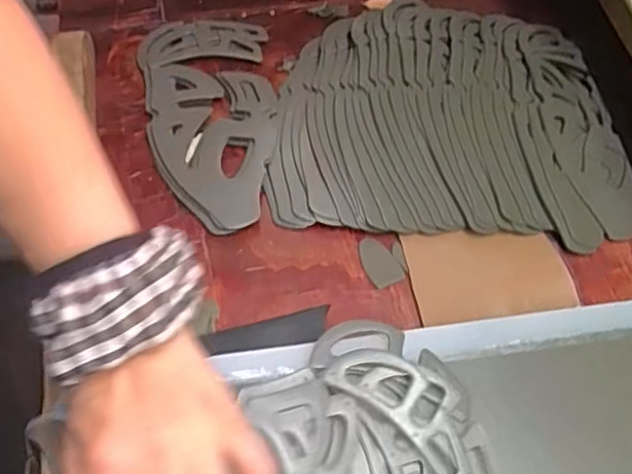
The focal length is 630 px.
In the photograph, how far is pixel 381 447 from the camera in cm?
37.2

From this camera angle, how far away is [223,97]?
1.786 feet

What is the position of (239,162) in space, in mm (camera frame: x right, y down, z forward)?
(-63, -61, 520)

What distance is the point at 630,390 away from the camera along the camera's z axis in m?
0.398

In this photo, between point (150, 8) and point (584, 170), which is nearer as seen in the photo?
point (584, 170)

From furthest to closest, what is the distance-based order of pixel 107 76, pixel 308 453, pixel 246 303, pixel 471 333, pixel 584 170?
pixel 107 76
pixel 584 170
pixel 246 303
pixel 471 333
pixel 308 453

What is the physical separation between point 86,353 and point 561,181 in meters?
0.382

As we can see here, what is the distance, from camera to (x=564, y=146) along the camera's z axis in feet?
1.707

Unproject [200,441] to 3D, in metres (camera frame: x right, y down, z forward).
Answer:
(-0.054, 0.097, 0.298)

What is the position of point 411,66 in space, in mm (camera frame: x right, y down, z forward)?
(80, -143, 535)

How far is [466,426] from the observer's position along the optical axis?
37.8 cm

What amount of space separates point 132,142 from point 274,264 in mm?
167

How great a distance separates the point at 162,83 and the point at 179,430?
0.348m

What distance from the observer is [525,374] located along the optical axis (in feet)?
1.319

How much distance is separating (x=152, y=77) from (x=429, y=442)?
383 millimetres

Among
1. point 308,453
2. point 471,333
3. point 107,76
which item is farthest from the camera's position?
point 107,76

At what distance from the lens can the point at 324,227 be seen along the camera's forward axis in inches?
19.44

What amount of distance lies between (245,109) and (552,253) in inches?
10.81

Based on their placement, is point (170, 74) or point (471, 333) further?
point (170, 74)

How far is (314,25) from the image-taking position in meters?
0.610

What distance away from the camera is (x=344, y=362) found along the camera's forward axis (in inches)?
15.13

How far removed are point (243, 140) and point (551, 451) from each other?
0.324m

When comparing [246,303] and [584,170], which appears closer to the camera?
[246,303]
